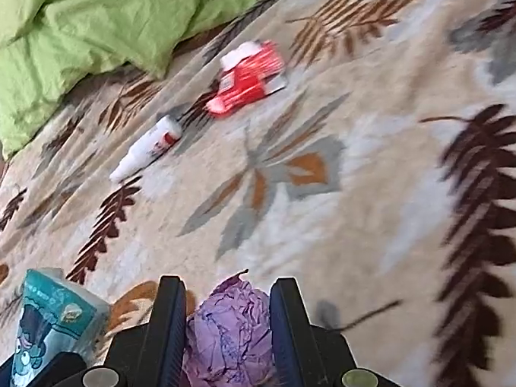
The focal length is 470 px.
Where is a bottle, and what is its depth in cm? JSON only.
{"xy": [148, 148], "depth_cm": 51.3}
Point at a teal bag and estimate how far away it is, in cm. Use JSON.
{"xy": [53, 327], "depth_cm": 19.7}
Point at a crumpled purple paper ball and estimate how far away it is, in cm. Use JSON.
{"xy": [232, 350], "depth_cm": 11.0}
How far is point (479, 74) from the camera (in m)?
0.292
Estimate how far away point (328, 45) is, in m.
0.452
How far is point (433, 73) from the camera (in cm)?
32.6
